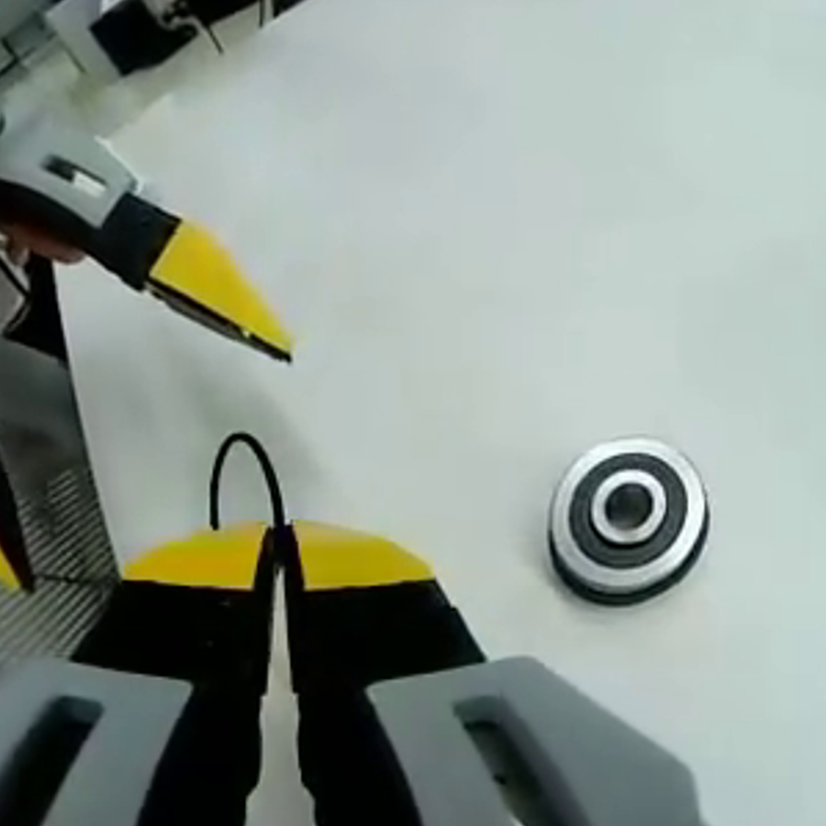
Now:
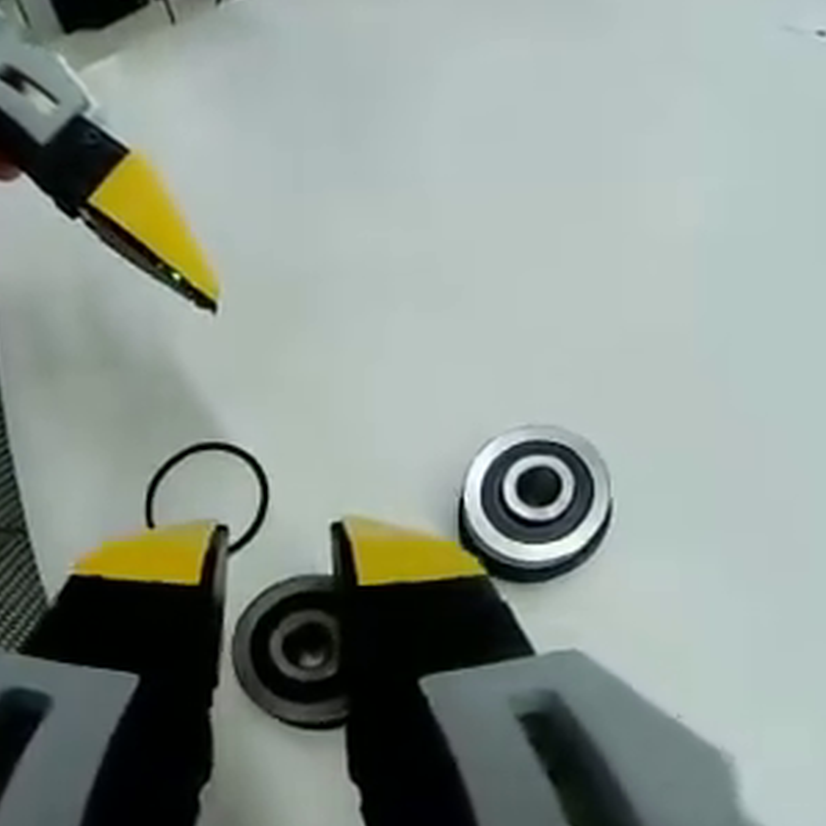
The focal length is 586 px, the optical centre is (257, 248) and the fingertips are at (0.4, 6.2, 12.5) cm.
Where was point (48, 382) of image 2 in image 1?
[137, 439]
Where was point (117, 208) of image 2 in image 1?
[179, 278]
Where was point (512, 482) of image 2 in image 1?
[601, 503]
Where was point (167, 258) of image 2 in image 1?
[234, 318]
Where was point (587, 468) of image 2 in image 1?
[679, 479]
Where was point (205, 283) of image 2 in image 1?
[276, 337]
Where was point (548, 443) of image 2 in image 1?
[636, 456]
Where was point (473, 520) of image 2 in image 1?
[563, 549]
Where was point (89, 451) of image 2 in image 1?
[185, 496]
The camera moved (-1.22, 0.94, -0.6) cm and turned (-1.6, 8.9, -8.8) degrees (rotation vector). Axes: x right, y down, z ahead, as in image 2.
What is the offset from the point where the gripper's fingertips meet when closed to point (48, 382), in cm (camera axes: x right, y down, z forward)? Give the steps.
Same point in image 1: (137, 439)
Lens distortion: too large to triangulate
Depth by eye ≈ 24.3 cm
Right of the camera ≈ -9.3 cm
Down from the camera ≈ 6.0 cm
From the fingertips = (right, down, depth) − fingertips = (-9.3, 6.0, 24.3) − (0.4, 6.2, 12.5) = (-9.7, -0.2, 11.8) cm
Between the fingers? no
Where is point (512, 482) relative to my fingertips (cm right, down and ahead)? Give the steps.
Same point in image 1: (601, 503)
Lens distortion: too large to triangulate
Depth by eye ≈ 13.5 cm
Right of the camera ≈ 6.7 cm
Down from the camera ≈ 6.2 cm
From the fingertips = (right, down, depth) − fingertips = (6.7, 6.2, 13.5) − (0.4, 6.2, 12.5) = (6.3, 0.0, 1.0) cm
Between the fingers? no
